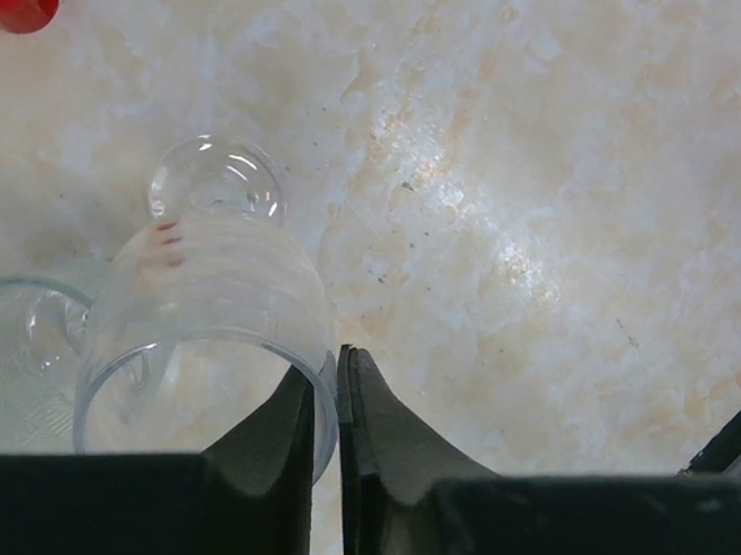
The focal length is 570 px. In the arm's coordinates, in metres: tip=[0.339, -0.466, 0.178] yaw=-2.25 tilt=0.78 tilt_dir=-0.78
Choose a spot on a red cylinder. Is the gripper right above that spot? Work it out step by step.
Red cylinder: at (8, 5)
Going straight down, the gripper lands at: (306, 299)
Error right in the image ≈ -0.129 m
Error up in the image ≈ 0.133 m
Image right, in the arm's axes = (cos(yaw), sin(yaw)) = (cos(-2.25), sin(-2.25)) = (-0.628, -0.778)
Image up, in the arm's axes = (-sin(yaw), cos(yaw)) = (0.778, -0.628)
Move = error right · image right + error up · image up = -0.129 · (-0.628, -0.778) + 0.133 · (0.778, -0.628) = (0.184, 0.017) m
Target = tip + move = (0.339, -0.466) + (0.184, 0.017) = (0.523, -0.449) m
Length of the move = √(0.184² + 0.017²) = 0.185 m
Lined up (within 0.02 m)? 0.185 ≥ 0.02, so no
